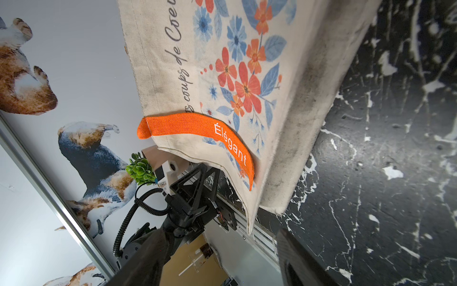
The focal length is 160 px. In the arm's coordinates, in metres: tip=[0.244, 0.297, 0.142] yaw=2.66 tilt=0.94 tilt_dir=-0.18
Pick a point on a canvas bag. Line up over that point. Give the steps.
Canvas bag: pixel (219, 56)
Spot straight below the gripper: (330, 144)
Gap right in the image ~ -0.137 m
Gap up in the image ~ 0.051 m
Image right, in the arm's axes = (cos(yaw), sin(yaw)) = (cos(2.66), sin(2.66)) = (-0.886, 0.463)
Image up, in the arm's axes = (-sin(yaw), cos(yaw)) = (-0.463, -0.886)
Move = gap right * image right + gap up * image up = -0.137 * (-0.886, 0.463) + 0.051 * (-0.463, -0.886) = (0.098, -0.109) m
New position = tip + move = (0.244, 0.297) + (0.098, -0.109) = (0.342, 0.188) m
Distance to move = sqrt(0.098**2 + (-0.109)**2) = 0.147 m
Lined up before moving (within 0.02 m)? 0.147 >= 0.02, so no
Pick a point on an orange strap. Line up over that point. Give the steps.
Orange strap: pixel (180, 123)
Spot straight below the gripper: (330, 144)
Gap right in the image ~ -0.216 m
Gap up in the image ~ -0.066 m (measured in the arm's xy plane; from this camera angle, the point appears above the landing spot)
Image right, in the arm's axes = (cos(yaw), sin(yaw)) = (cos(2.66), sin(2.66)) = (-0.886, 0.463)
Image up, in the arm's axes = (-sin(yaw), cos(yaw)) = (-0.463, -0.886)
Move = gap right * image right + gap up * image up = -0.216 * (-0.886, 0.463) + (-0.066) * (-0.463, -0.886) = (0.222, -0.042) m
New position = tip + move = (0.244, 0.297) + (0.222, -0.042) = (0.466, 0.255) m
Distance to move = sqrt(0.222**2 + (-0.042)**2) = 0.226 m
Lined up before moving (within 0.02 m)? 0.226 >= 0.02, so no
